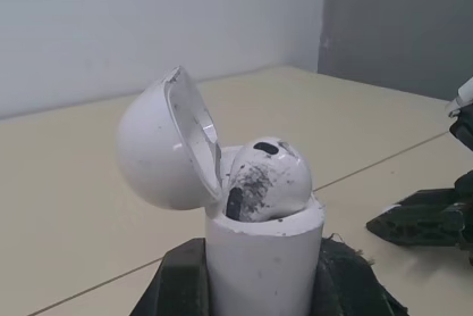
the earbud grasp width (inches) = 0.5
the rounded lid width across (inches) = 0.7
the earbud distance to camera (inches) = 2.8
